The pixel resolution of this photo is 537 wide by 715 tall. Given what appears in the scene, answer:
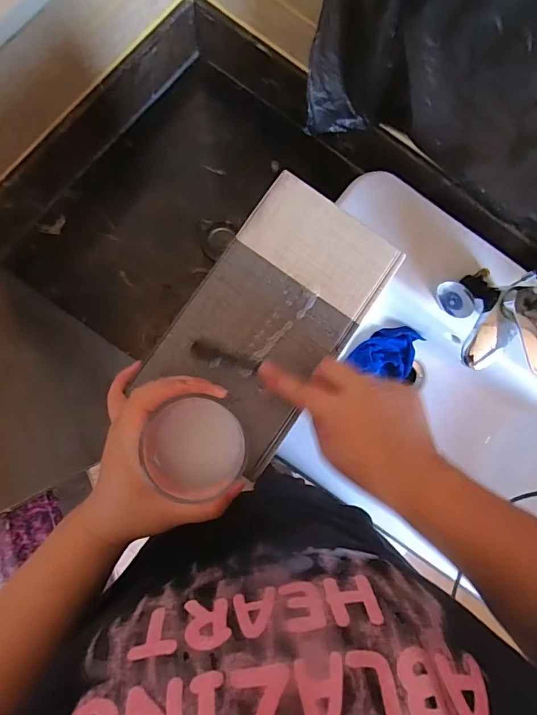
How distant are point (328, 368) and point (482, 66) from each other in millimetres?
360

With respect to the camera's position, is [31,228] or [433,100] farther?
[31,228]

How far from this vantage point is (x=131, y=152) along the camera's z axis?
70.0cm

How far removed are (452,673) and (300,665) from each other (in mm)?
69

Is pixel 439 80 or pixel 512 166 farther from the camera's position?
pixel 512 166

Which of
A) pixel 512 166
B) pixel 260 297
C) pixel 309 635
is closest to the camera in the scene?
pixel 309 635

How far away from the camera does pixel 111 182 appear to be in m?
0.702

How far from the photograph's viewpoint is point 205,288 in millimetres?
379

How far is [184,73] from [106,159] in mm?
206

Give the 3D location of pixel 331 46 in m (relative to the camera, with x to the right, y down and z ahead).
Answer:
(0.076, -0.374, 0.519)

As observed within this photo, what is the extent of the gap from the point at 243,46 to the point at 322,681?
77.8 centimetres

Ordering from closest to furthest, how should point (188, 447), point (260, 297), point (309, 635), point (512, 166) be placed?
point (309, 635) < point (188, 447) < point (260, 297) < point (512, 166)

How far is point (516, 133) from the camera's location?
1.587 ft

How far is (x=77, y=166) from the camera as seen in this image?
26.72 inches

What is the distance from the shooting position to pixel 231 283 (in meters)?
0.382

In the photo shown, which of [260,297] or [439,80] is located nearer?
[260,297]

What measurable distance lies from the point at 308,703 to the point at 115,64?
74.2 cm

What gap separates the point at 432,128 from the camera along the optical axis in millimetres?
550

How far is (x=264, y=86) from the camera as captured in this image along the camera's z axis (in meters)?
0.703

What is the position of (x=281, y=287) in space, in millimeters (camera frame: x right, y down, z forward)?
(12, -62, 386)

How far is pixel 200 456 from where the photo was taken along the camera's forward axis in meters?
0.317

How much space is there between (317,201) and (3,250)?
0.526 metres

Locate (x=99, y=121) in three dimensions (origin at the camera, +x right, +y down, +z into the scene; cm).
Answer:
(-25.6, -35.7, 65.4)
